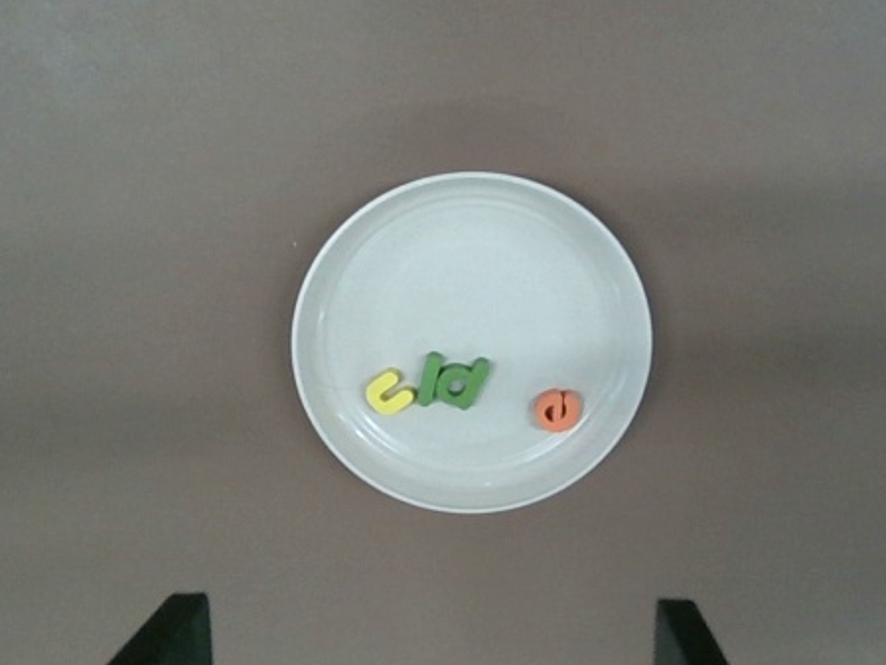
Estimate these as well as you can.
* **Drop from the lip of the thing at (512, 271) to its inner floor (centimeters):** 2 centimetres
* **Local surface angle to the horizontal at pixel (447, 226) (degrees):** 14 degrees
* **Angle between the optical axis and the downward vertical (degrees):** 17 degrees
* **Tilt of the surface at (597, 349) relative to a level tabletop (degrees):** 24 degrees
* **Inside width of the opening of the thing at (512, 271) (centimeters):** 19 centimetres
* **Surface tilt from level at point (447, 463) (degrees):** 27 degrees
